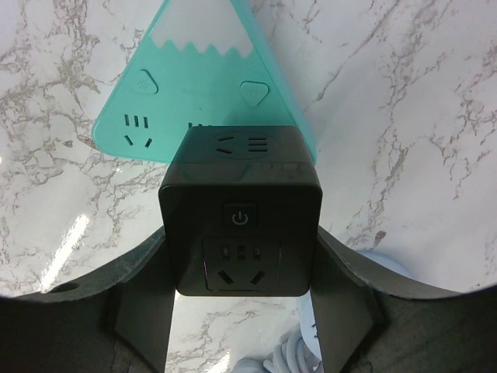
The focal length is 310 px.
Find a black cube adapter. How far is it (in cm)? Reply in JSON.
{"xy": [241, 193], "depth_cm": 10.5}
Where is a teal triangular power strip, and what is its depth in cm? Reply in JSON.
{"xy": [203, 67], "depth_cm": 17.3}
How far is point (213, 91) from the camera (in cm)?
18.0
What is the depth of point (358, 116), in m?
0.211
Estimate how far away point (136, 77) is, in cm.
18.0
